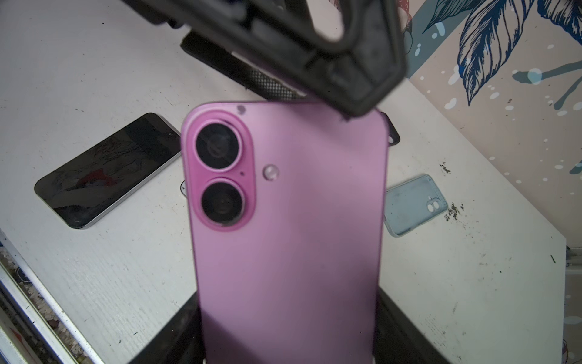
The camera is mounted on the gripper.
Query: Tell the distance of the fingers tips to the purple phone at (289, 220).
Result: 1.7in
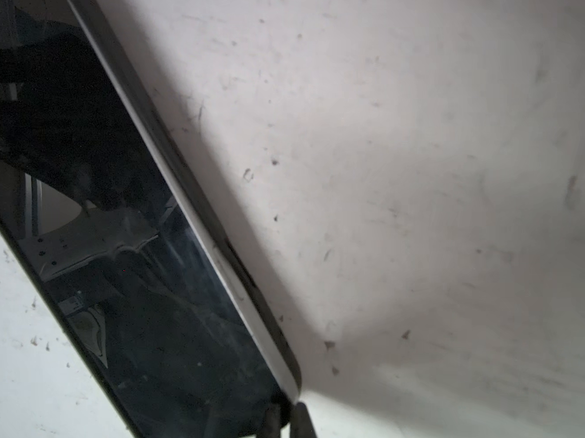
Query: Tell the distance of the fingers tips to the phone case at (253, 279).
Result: 1.6in
